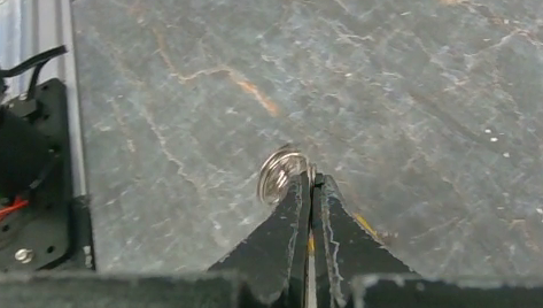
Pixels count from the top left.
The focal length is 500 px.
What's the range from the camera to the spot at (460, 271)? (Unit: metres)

0.279

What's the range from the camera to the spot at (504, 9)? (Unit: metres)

0.355

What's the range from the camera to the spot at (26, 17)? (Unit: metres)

0.591

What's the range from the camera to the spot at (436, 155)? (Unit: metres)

0.319

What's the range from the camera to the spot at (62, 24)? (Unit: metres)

0.560

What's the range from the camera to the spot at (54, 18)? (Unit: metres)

0.573

